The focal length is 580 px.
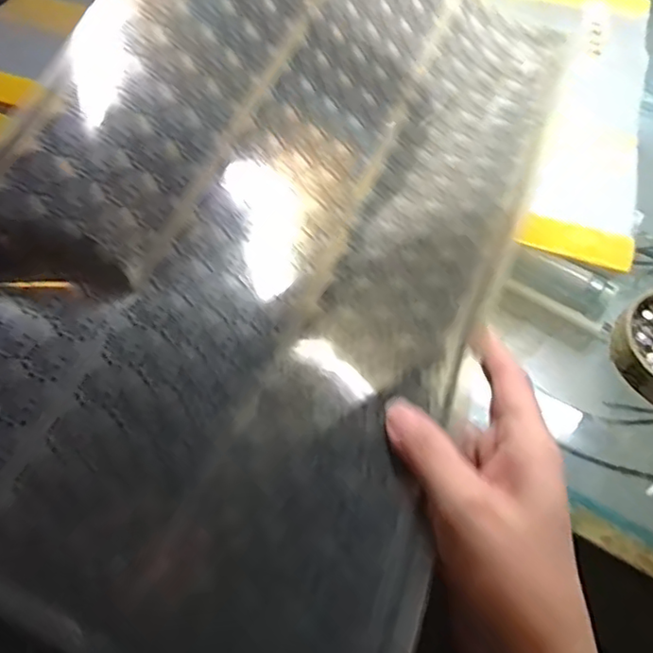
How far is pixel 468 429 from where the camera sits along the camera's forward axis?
0.916 feet

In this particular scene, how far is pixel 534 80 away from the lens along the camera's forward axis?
539mm

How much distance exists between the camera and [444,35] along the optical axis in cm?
53.5

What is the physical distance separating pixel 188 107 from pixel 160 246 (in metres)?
0.10

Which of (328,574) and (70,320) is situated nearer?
(328,574)

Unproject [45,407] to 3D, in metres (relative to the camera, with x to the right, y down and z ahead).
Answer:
(-0.164, 0.047, 0.329)

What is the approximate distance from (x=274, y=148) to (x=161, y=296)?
5.74 inches

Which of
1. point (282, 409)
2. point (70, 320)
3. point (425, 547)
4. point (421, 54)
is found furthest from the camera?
point (421, 54)

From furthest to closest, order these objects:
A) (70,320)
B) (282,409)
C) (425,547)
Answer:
1. (70,320)
2. (282,409)
3. (425,547)

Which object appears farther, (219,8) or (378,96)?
(378,96)

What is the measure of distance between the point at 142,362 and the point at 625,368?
0.30 m

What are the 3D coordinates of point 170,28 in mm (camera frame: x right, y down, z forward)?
(-108, -205, 379)

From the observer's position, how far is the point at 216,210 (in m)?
0.41

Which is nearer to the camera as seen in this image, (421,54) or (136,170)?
(136,170)

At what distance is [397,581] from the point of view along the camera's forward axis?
239 mm

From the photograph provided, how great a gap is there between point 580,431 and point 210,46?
29.29 inches

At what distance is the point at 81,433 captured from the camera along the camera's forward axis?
1.083 ft

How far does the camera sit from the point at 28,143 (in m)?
0.32

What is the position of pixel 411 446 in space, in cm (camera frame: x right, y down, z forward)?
(3.5, 5.0, 25.8)

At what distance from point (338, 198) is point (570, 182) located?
0.19m

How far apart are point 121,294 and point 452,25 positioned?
401 millimetres

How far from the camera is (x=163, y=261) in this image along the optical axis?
1.257ft

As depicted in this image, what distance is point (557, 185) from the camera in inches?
18.99
